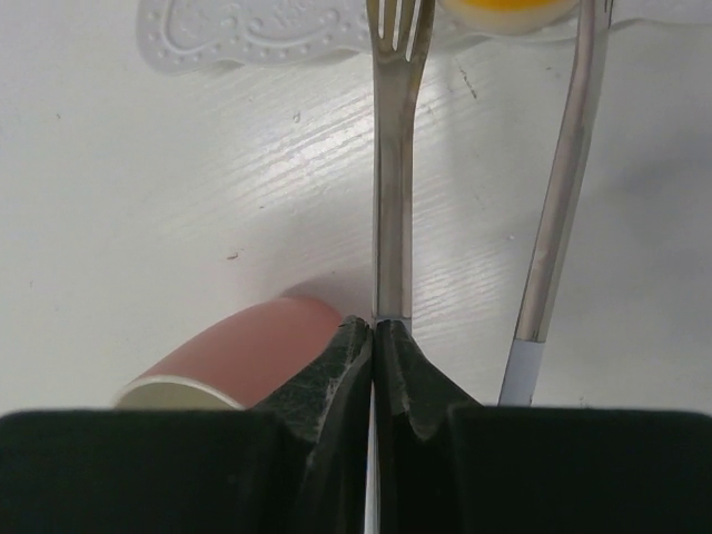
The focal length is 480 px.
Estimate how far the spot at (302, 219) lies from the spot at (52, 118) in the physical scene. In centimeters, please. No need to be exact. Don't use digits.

sixteen centimetres

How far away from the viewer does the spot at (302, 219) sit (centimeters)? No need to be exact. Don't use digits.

twenty-five centimetres

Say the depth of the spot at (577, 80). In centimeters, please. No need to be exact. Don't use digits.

nineteen centimetres

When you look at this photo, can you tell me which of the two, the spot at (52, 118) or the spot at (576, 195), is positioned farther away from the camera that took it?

the spot at (52, 118)

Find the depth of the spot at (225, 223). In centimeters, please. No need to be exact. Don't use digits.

twenty-six centimetres

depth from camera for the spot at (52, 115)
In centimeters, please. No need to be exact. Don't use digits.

twenty-seven centimetres

